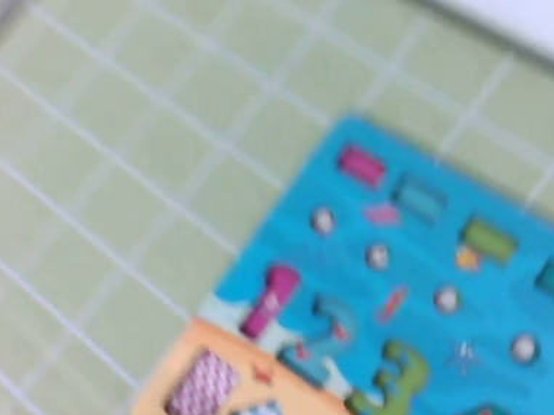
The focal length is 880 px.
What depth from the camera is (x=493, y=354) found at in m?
0.392

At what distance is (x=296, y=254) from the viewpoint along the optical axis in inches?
16.98

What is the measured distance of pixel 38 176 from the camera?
48.9 cm

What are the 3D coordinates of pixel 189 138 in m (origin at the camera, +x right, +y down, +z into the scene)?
(-0.047, -0.037, 0.471)

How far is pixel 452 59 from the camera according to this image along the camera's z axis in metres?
0.447

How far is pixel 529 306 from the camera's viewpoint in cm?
39.5

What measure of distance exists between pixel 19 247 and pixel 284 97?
6.41 inches

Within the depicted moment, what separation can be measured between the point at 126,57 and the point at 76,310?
0.146 meters

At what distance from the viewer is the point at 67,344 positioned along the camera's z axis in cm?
45.0

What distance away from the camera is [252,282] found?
43.2 cm

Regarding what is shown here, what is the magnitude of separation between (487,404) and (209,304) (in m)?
0.139

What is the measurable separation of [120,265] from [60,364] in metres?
0.057

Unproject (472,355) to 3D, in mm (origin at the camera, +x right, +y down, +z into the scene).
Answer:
(87, 66, 394)

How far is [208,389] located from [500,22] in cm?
23.2

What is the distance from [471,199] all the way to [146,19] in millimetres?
215

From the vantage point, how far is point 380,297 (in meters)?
0.413

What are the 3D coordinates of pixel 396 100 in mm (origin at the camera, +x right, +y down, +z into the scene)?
(61, -55, 447)

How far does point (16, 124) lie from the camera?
50.5 cm
